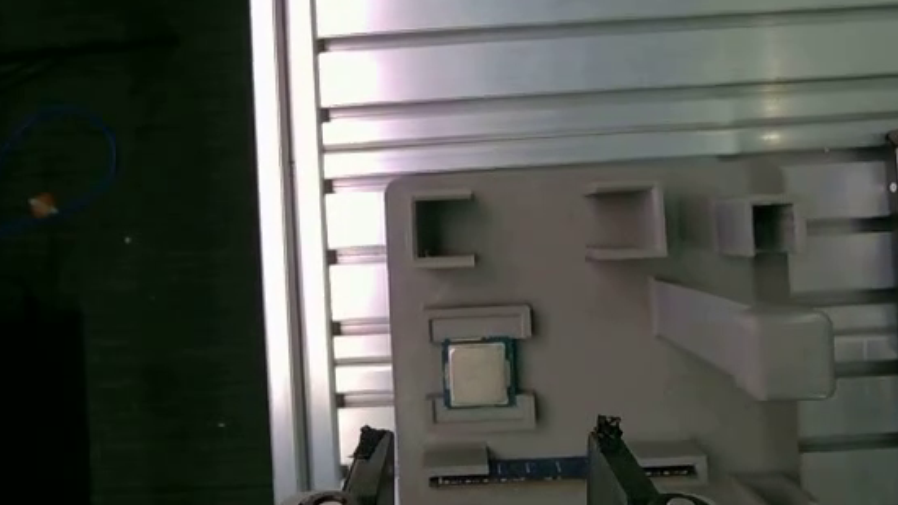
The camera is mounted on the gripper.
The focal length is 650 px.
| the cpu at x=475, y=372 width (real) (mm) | 38 |
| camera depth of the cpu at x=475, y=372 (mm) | 337 |
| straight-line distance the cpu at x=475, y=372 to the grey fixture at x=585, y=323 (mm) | 66 |
